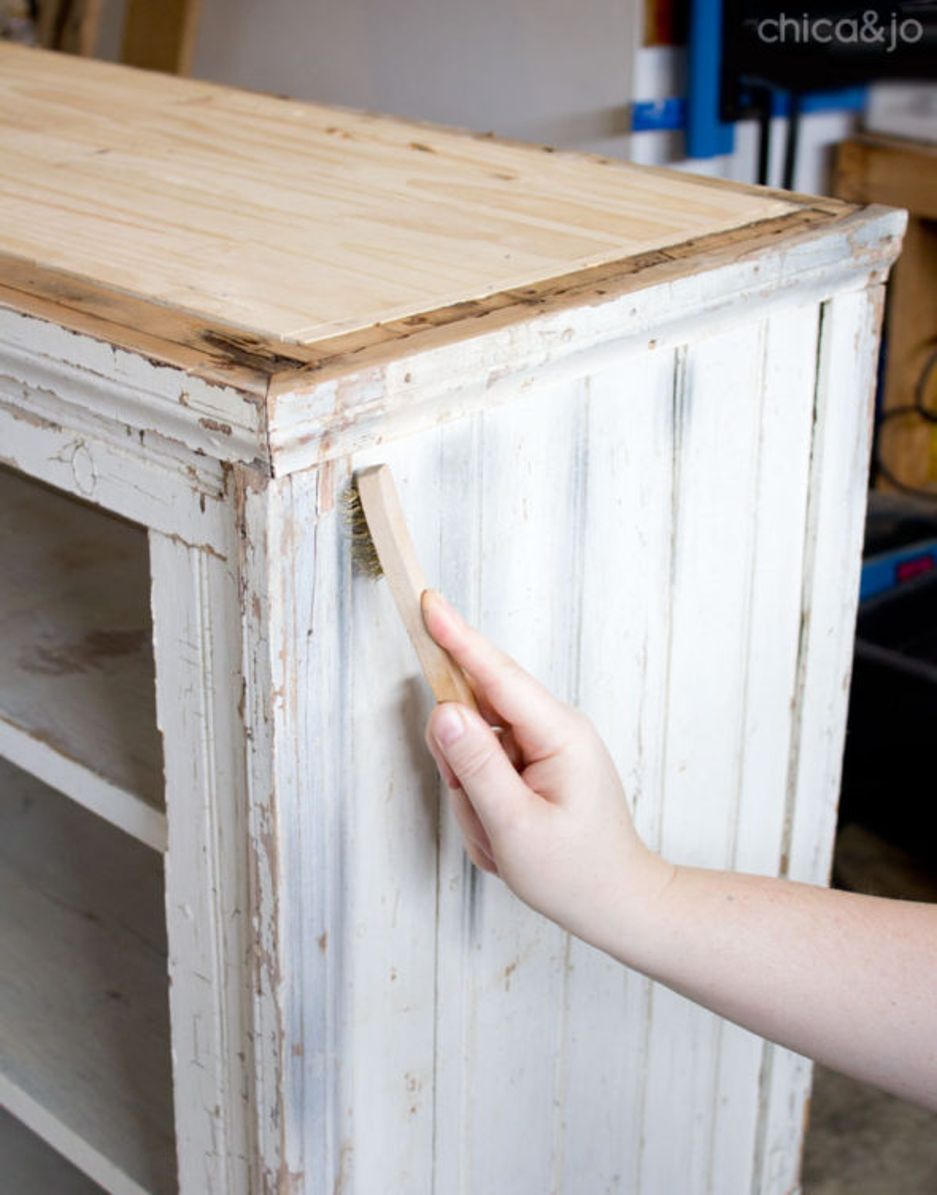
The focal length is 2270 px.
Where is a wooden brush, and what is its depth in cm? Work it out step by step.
Pixel: (399, 572)
Opposite edges: (361, 471), (453, 699)
Apparent size = sqrt((453 - 361)**2 + (699 - 471)**2) = 246 px
Real size ~ 11.5 cm
Depth = focal length * real size / apparent size = 2270 * 11.5 / 246 = 106.1 cm
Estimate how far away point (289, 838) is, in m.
1.100
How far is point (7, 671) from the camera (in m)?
1.401
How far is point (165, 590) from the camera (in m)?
1.112
